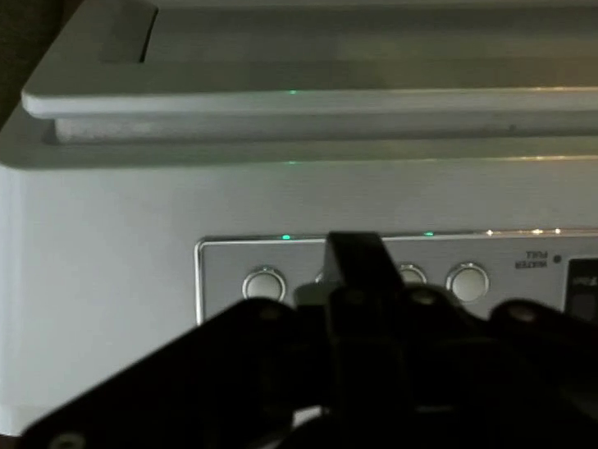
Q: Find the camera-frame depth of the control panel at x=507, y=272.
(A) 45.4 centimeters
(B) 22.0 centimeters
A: (B) 22.0 centimeters
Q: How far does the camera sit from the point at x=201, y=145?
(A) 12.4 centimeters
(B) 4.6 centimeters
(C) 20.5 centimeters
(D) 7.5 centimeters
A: (C) 20.5 centimeters
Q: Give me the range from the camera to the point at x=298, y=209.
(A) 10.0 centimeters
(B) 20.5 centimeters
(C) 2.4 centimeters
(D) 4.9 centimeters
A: (B) 20.5 centimeters
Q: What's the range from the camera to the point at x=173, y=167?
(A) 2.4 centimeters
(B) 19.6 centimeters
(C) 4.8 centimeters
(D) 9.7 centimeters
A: (B) 19.6 centimeters
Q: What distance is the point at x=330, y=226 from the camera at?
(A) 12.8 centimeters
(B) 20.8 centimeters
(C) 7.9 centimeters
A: (B) 20.8 centimeters
